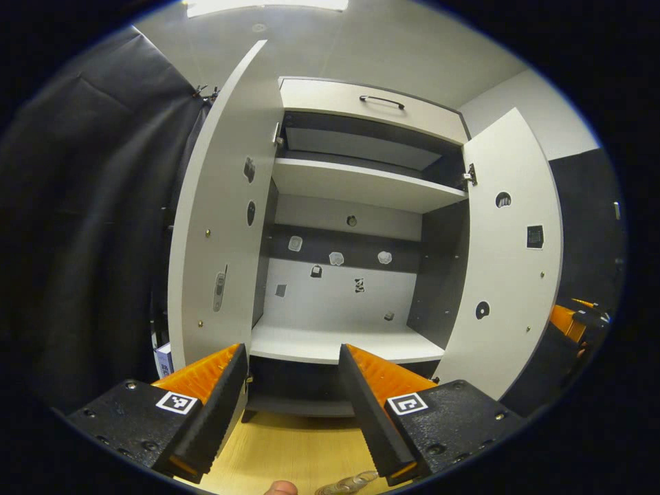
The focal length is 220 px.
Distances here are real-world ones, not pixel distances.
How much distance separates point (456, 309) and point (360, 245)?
372 mm

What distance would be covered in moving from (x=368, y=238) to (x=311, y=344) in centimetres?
40.9

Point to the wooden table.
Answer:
[283, 454]

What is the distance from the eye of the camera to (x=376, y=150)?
62.9 cm

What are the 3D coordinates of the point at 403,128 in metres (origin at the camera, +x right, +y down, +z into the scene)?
(0.204, -0.342, 0.468)

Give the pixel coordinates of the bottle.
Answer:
[348,487]

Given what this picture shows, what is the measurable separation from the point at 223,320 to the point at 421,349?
47.8 centimetres

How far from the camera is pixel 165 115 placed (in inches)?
19.21

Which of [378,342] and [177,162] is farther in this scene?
[177,162]

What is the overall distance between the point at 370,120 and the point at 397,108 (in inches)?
3.80

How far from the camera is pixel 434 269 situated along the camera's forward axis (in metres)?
0.61

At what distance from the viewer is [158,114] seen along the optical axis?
1.469 feet

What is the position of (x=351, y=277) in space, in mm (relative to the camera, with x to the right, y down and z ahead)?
(71, 109, 701)

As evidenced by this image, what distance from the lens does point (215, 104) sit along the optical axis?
147 mm

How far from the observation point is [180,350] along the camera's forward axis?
0.14m

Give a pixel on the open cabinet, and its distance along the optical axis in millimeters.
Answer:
[368,110], 438 millimeters

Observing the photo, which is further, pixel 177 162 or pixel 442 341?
pixel 177 162

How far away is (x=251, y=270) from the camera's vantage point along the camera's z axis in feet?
1.16

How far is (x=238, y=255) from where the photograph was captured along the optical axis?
276mm
